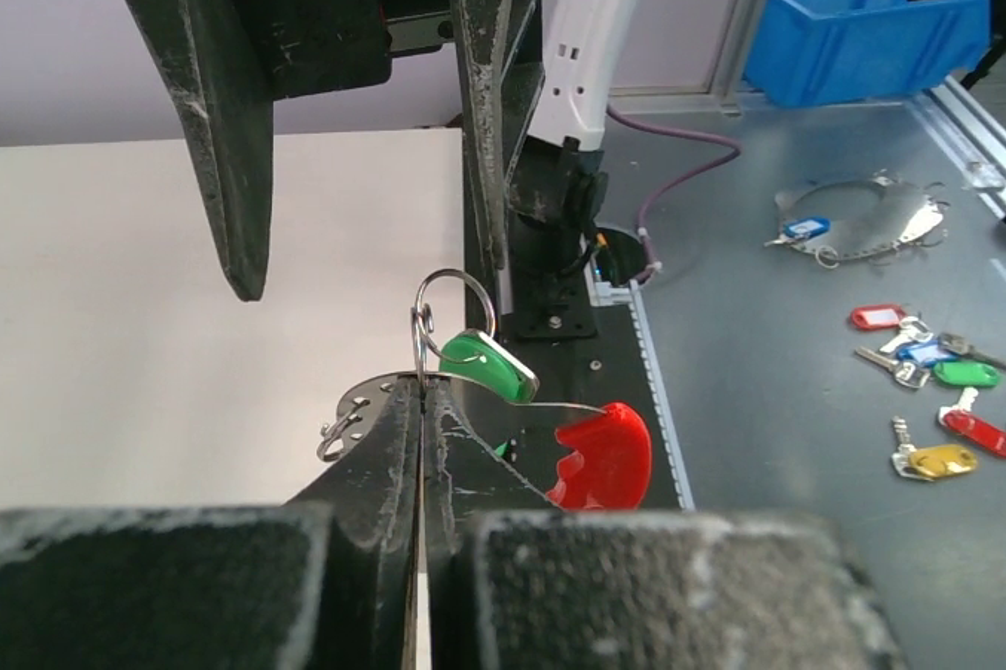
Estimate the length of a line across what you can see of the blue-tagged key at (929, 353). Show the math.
Real size: about 4.1 cm
Edge pixels: (900, 360), (947, 350)
Size in pixels = sqrt((947 - 900)^2 + (360 - 350)^2) = 48 px
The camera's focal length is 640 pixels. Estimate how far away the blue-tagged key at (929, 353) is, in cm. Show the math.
Depth = focal length * real size / size in pixels = 640 * 4.1 / 48 = 54.7 cm
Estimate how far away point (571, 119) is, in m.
0.488
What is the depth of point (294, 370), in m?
0.564
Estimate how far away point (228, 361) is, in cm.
57.3
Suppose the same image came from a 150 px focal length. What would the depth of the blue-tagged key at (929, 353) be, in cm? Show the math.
Depth = focal length * real size / size in pixels = 150 * 4.1 / 48 = 12.8 cm
